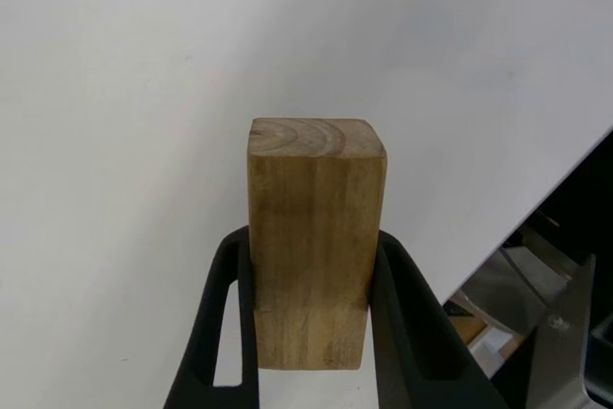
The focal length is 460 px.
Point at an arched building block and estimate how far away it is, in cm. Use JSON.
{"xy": [315, 242], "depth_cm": 10.2}
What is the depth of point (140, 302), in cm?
26.5
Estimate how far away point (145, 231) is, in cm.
24.2
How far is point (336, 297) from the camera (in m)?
0.109
